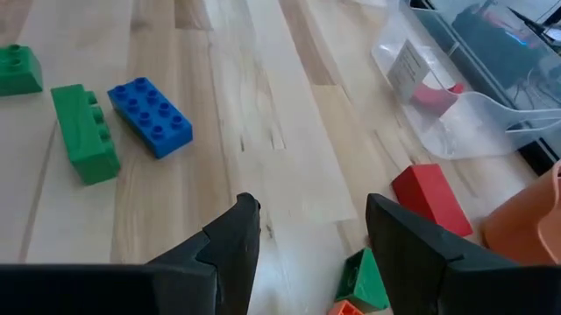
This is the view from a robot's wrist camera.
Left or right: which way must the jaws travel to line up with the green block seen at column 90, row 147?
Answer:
left
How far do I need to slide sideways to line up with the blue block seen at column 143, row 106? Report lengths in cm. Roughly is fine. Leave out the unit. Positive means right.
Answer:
-12
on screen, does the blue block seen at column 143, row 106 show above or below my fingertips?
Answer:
above
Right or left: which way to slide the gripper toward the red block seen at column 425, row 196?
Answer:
right
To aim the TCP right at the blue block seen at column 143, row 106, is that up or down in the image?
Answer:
up
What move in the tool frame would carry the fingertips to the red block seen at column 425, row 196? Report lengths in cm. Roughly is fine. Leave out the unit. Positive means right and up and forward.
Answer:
10, -5, 10
